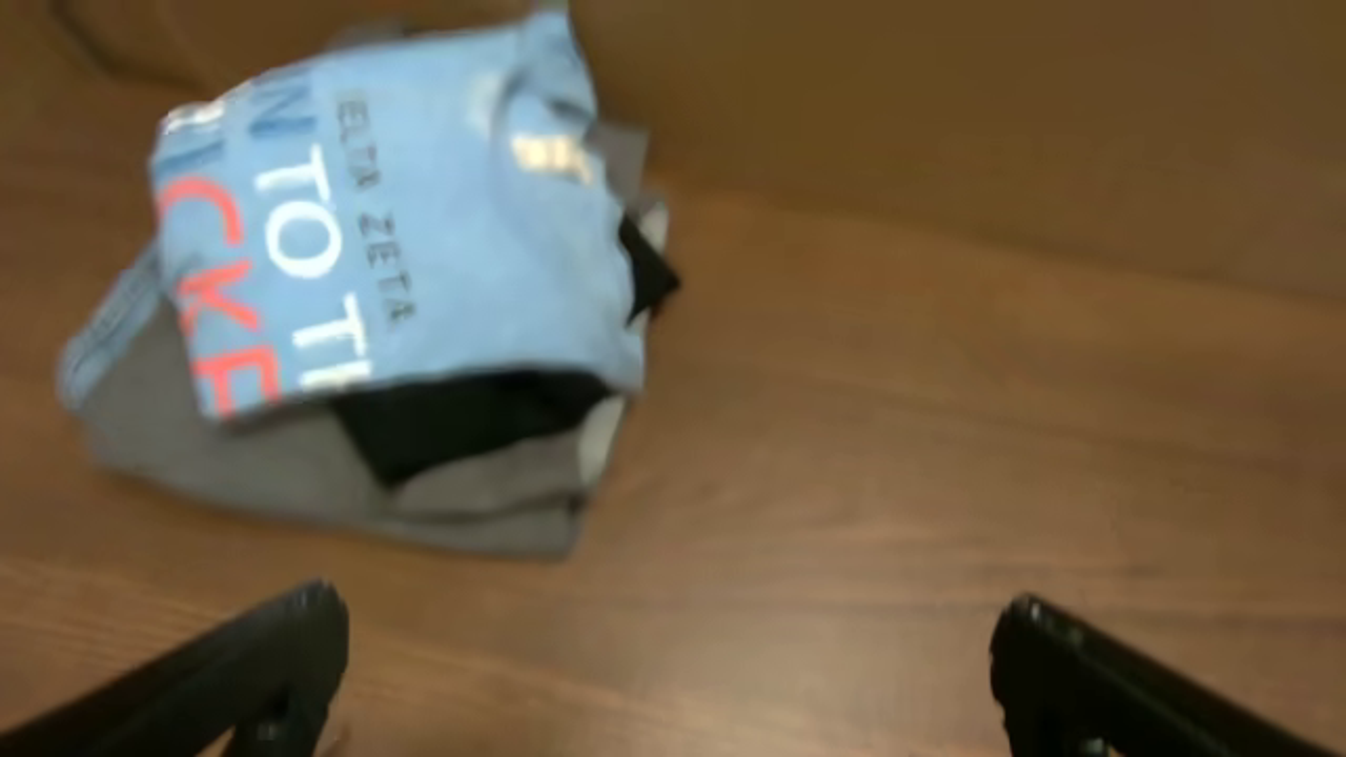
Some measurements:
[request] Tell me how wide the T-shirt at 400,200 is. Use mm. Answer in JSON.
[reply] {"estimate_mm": 228}
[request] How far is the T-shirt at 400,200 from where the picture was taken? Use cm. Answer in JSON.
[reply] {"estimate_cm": 34.2}
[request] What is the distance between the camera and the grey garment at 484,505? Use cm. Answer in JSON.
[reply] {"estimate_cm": 34.8}
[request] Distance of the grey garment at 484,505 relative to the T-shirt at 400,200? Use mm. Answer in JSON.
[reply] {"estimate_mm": 159}
